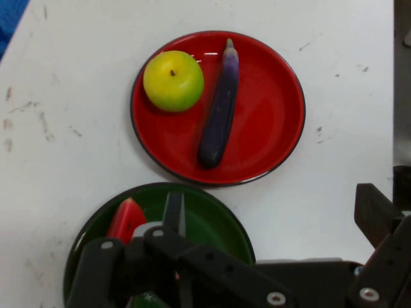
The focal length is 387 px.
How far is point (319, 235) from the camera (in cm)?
48.7
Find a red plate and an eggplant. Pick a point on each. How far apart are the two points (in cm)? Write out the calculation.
Red plate: pixel (269, 128), depth ≈ 53.8 cm
Eggplant: pixel (220, 109), depth ≈ 50.9 cm
Gap across the image ≈ 7.4 cm
Depth gap = 53.8 - 50.9 = 2.9 cm
Straight-line distance = sqrt(gap across the image^2 + depth gap^2) = sqrt(7.4^2 + 2.9^2) = 7.9 cm
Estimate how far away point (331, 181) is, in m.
0.516
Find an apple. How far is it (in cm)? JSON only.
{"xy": [172, 81], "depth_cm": 50.4}
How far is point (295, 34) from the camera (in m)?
0.611
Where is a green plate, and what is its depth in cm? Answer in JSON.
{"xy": [212, 219], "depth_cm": 47.0}
